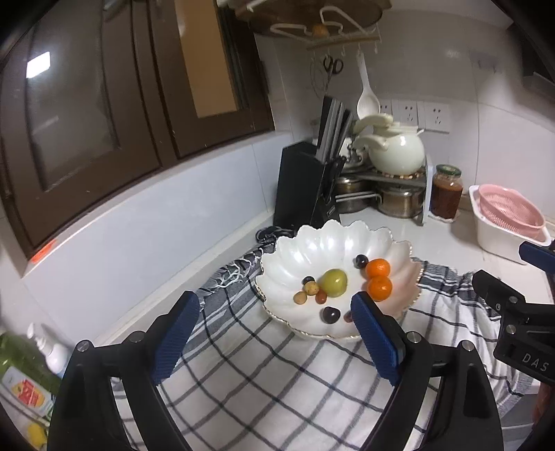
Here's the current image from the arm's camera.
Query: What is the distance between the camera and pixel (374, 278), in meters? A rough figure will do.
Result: Pixel (374, 278) sits about 0.33 m away.
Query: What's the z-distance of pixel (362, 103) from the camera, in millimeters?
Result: About 474 mm from the camera.
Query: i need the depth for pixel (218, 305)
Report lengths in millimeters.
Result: About 397 mm.
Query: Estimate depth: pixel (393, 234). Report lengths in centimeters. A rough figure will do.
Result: Depth: 48 cm.
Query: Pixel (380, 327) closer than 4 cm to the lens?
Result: No.
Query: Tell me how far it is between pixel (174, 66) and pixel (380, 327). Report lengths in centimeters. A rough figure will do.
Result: That's roughly 57 cm.
